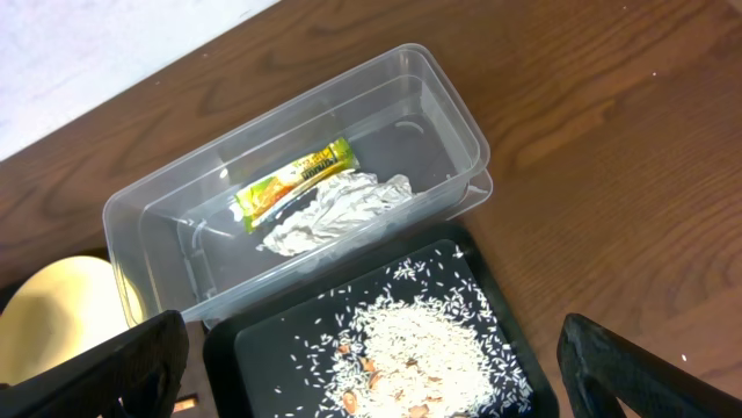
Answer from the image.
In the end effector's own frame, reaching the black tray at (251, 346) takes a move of 11.8 cm left, 21.2 cm down and 21.1 cm forward.
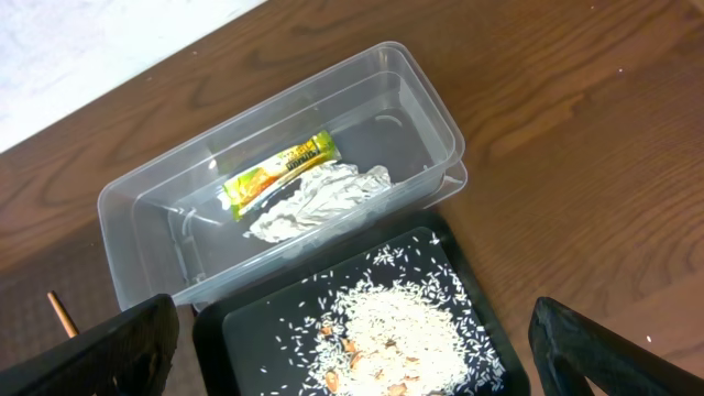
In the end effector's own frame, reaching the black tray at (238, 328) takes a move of 11.8 cm left, 21.2 cm down and 21.1 cm forward.
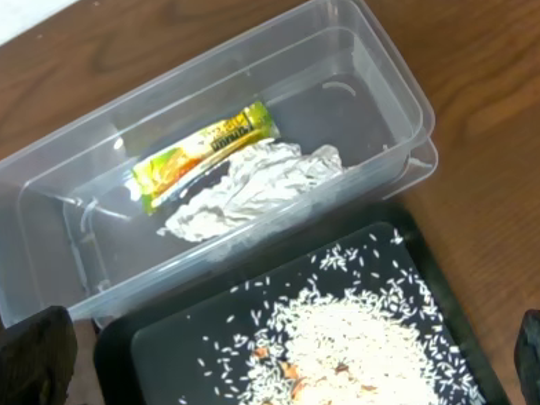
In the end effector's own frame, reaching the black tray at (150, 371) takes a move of 11.7 cm left, 22.5 cm down and 20.0 cm forward.
